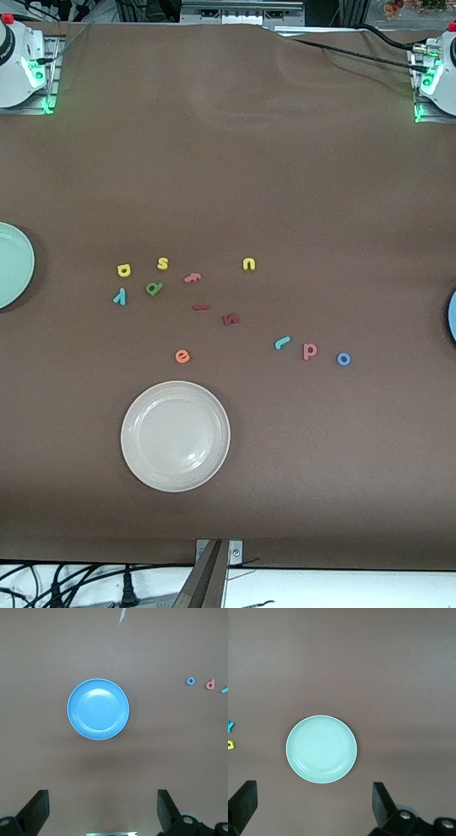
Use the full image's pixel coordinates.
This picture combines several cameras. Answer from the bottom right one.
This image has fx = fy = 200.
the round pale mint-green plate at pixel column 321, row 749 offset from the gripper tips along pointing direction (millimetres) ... 396
